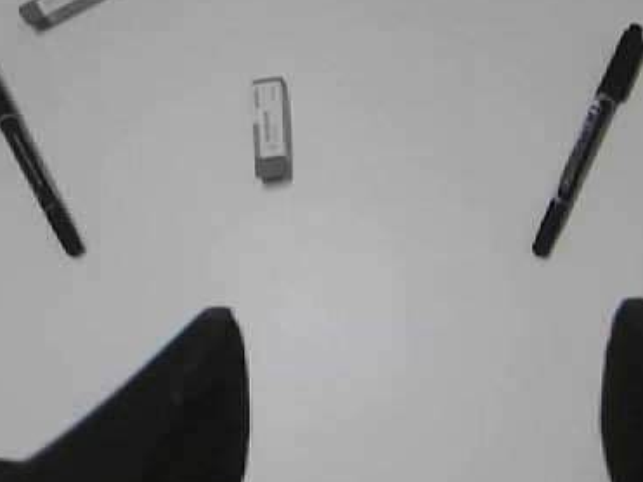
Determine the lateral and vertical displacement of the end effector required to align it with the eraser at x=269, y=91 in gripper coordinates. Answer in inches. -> It's 2.9 inches to the left and 2.3 inches down in the gripper's frame.
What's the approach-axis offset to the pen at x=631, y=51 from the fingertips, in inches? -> The pen at x=631, y=51 is 12.4 inches ahead.
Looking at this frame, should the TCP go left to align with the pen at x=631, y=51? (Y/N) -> N
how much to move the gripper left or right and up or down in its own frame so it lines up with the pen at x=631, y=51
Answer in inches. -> To line the gripper up with the pen at x=631, y=51 in its own frame, it should move 4.2 inches to the right and 1.5 inches down.
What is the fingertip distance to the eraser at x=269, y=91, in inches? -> 13.0 inches, roughly.
